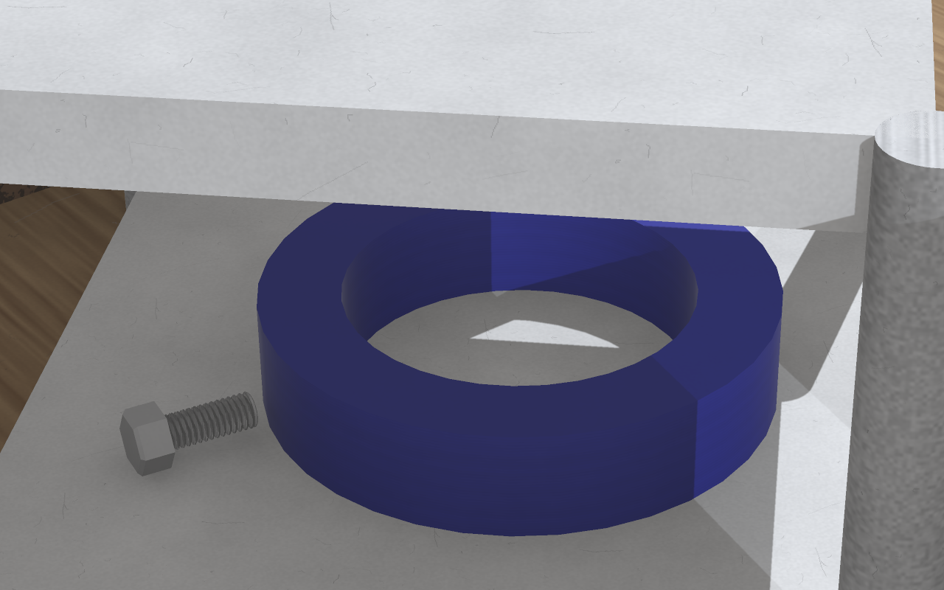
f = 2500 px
Q: the depth at the bolt located at (180, 429) (centimeters)?
A: ~51.6 centimeters
Q: the depth at the surface at (934, 45) (centimeters)?
A: ~71.6 centimeters
Q: the depth at the surface at (272, 78) (centimeters)?
A: ~33.9 centimeters
Q: the depth at the surface at (506, 71) (centimeters)?
A: ~34.0 centimeters
Q: the depth at the surface at (243, 577) (centimeters)?
A: ~48.7 centimeters
Q: the depth at the surface at (411, 241) (centimeters)?
A: ~56.0 centimeters
Q: Can you tell if the surface at (709, 549) is closer to the camera than the surface at (92, 156)? Reply YES or NO.
A: NO
